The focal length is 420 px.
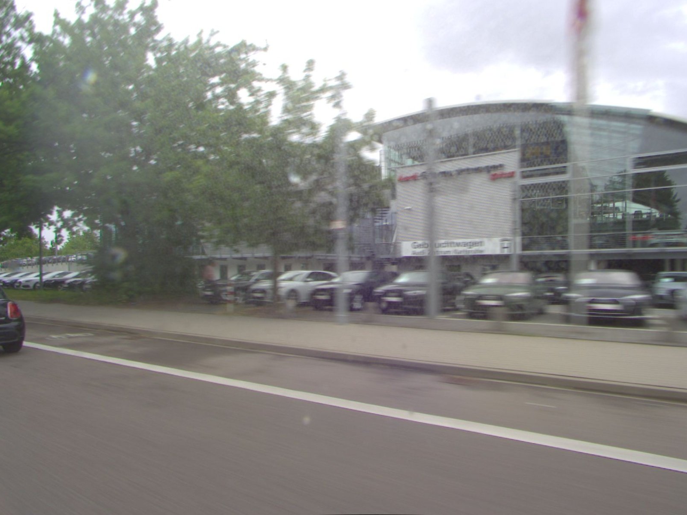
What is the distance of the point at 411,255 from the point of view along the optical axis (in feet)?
95.7

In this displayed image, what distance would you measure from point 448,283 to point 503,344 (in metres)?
7.27

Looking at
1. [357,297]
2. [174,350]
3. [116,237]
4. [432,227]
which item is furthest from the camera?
[116,237]

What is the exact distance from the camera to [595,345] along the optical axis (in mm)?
7016

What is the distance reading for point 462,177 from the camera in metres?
28.4

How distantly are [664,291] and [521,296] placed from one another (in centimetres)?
1138

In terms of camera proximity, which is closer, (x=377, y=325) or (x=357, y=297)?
(x=377, y=325)

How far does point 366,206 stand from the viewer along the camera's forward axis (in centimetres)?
1410

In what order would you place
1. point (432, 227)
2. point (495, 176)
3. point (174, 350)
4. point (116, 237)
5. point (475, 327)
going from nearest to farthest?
point (174, 350), point (475, 327), point (432, 227), point (116, 237), point (495, 176)

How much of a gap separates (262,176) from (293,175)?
795mm

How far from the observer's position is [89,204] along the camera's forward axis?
58.7 feet

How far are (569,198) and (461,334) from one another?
2017 cm

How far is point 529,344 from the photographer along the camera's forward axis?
724 centimetres

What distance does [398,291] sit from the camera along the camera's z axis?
1266 centimetres

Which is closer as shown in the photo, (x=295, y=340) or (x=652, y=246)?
(x=295, y=340)

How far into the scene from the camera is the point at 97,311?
14487 millimetres

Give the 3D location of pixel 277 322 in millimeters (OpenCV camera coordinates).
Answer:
(-1680, 1605, 10863)

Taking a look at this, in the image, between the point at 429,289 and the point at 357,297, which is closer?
the point at 429,289

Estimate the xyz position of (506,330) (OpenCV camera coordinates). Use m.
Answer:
(3.38, 1.46, 8.55)

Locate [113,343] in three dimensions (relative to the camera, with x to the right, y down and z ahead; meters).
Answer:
(-4.85, 1.76, 9.23)

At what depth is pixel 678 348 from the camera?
261 inches

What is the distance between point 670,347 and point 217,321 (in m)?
9.93

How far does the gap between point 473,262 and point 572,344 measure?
21.3 meters
